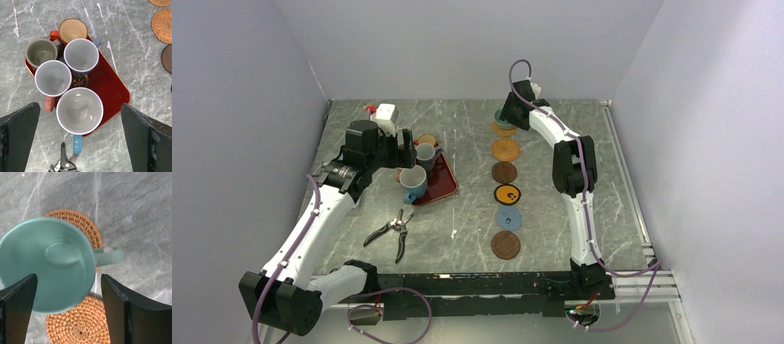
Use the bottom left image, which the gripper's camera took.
Looking at the gripper, is the teal cup at column 42, row 261 off to its left or its right? -> Left
Approach-axis distance from fingertips to the teal cup at column 42, row 261, please. -> 35 mm
